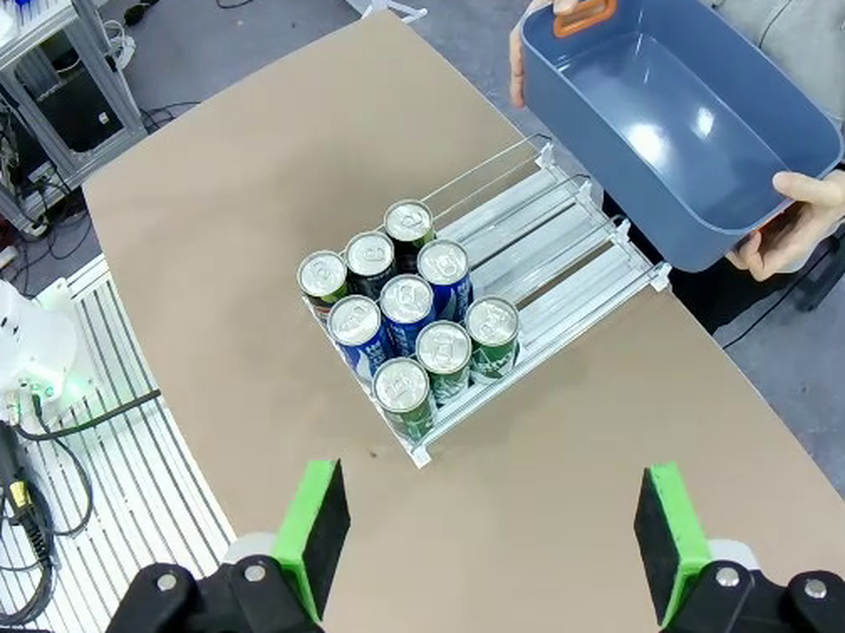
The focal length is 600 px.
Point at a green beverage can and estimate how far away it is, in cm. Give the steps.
Location: (403, 391)
Endpoints: (382, 411), (429, 390)
Apparent size = sqrt((429 - 382)^2 + (411 - 390)^2) = 51 px
Actual size ≈ 4.7 cm
Depth = focal length * actual size / apparent size = 600 * 4.7 / 51 = 55.3 cm
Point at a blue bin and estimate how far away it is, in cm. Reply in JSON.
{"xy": [671, 108], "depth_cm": 57.9}
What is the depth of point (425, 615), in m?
0.587
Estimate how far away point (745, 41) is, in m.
0.495
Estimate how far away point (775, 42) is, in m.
0.512
